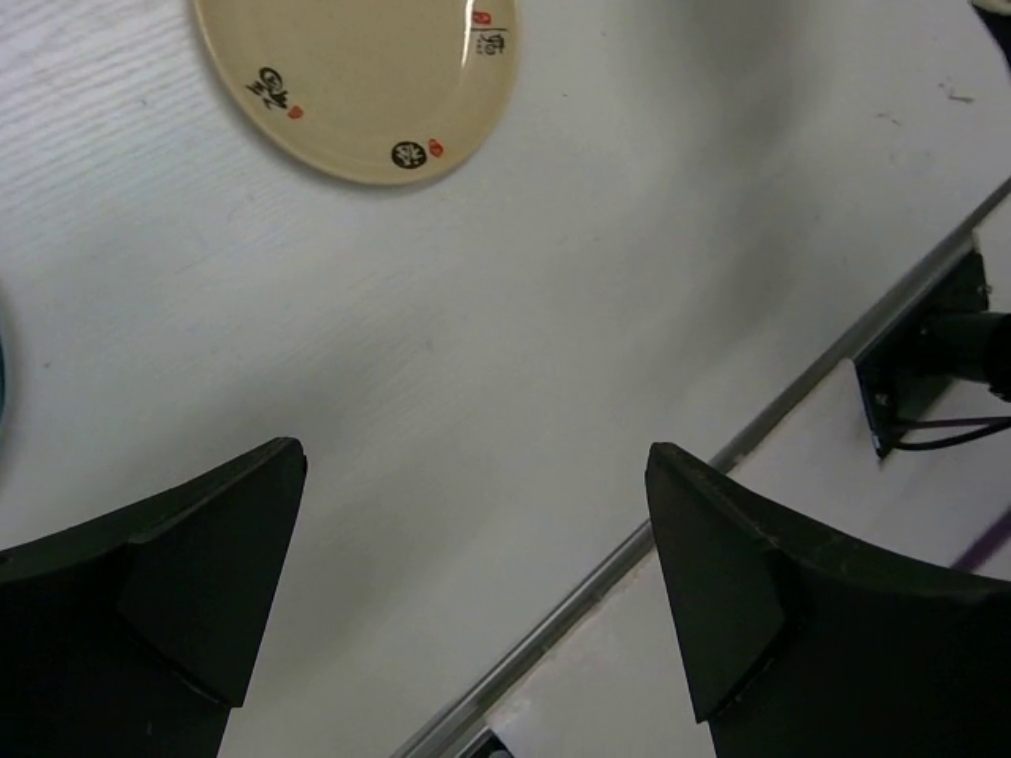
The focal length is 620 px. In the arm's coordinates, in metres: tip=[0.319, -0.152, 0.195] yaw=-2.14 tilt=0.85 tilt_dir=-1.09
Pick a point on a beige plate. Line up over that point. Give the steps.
Beige plate: at (376, 90)
Where the gripper would land: (305, 361)
Error right in the image ≈ 0.039 m
Error up in the image ≈ 0.130 m
Image right, in the arm's axes = (cos(yaw), sin(yaw)) = (cos(-2.14), sin(-2.14)) = (-0.539, -0.842)
Image up, in the arm's axes = (-sin(yaw), cos(yaw)) = (0.842, -0.539)
Move = error right × image right + error up × image up = 0.039 × (-0.539, -0.842) + 0.130 × (0.842, -0.539) = (0.088, -0.103) m
Target = tip + move = (0.319, -0.152) + (0.088, -0.103) = (0.407, -0.255) m
Length of the move = √(0.088² + (-0.103)²) = 0.135 m
Lined up already (within 0.02 m)? 0.135 ≥ 0.02, so no
